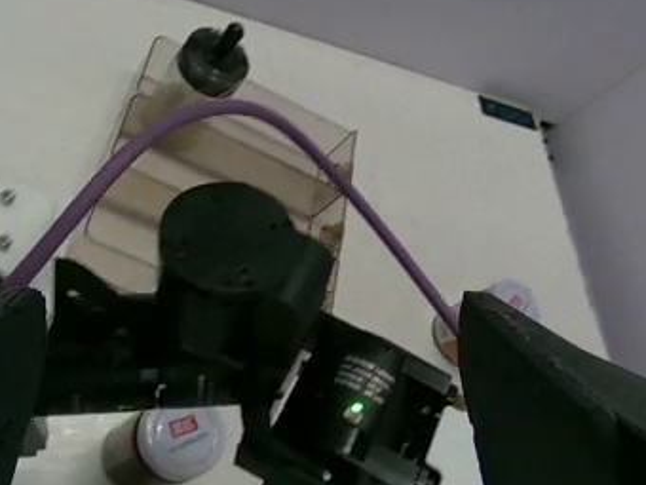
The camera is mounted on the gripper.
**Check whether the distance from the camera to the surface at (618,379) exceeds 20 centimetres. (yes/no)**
no

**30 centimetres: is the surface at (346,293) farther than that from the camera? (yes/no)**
yes

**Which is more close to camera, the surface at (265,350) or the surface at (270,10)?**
the surface at (265,350)

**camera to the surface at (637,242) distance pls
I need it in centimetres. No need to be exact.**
101 centimetres

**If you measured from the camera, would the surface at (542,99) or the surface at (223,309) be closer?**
the surface at (223,309)

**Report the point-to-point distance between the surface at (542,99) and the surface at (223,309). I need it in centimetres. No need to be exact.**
89 centimetres

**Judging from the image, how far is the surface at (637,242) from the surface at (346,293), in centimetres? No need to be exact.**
46 centimetres

